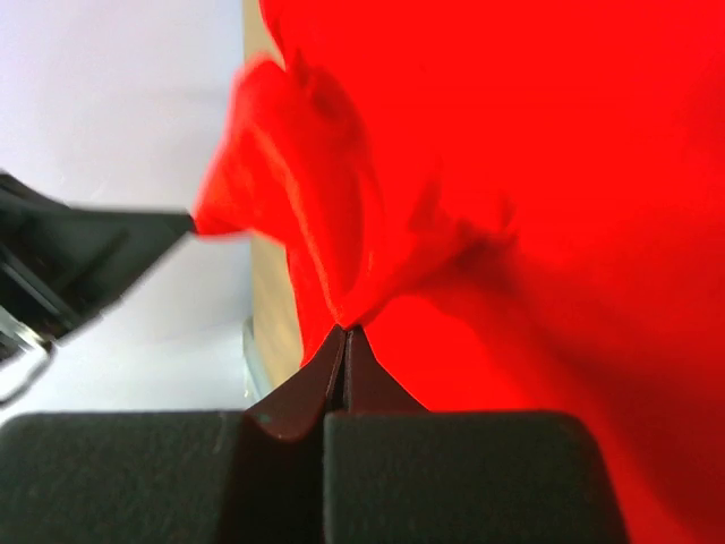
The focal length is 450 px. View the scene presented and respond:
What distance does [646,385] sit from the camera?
11.8 cm

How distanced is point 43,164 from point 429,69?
1.530ft

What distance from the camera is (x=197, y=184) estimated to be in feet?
1.762

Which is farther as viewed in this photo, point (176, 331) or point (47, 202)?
point (176, 331)

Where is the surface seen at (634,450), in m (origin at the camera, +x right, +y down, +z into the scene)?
(0.076, 0.050, 0.124)

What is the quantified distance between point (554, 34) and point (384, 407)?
11.2 cm

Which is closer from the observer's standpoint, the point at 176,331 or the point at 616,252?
the point at 616,252

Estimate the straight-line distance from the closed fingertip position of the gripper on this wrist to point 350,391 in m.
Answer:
0.061

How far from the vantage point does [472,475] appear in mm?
30

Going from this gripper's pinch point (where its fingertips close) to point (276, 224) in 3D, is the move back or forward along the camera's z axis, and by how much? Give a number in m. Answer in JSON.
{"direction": "forward", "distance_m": 0.063}

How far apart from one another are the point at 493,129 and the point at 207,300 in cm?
56.3

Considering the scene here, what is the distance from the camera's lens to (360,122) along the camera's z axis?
8.27 inches

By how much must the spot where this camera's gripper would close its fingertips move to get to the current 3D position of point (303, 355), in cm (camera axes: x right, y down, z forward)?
(-5.1, 5.4, 25.4)

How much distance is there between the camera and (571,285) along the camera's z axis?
13.0cm

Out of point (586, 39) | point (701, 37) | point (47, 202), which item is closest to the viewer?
point (701, 37)

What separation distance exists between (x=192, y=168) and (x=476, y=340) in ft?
1.493

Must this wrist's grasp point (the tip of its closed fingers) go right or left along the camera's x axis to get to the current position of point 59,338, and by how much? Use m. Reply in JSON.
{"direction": "left", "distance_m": 0.162}

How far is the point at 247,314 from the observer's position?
2.228ft

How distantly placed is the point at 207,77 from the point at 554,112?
0.451 meters

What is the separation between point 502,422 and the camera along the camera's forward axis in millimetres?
33

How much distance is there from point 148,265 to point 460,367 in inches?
7.19

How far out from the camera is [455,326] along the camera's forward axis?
0.184 metres

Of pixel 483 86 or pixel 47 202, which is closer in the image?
pixel 483 86

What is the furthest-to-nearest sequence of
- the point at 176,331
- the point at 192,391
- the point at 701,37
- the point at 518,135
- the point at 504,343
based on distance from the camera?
the point at 192,391 > the point at 176,331 > the point at 504,343 > the point at 518,135 > the point at 701,37

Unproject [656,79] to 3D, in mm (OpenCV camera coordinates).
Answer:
(69, -46, 104)

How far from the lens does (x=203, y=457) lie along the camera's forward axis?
0.104 ft

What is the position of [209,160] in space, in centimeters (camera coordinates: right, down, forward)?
(-18.6, -13.5, 52.7)
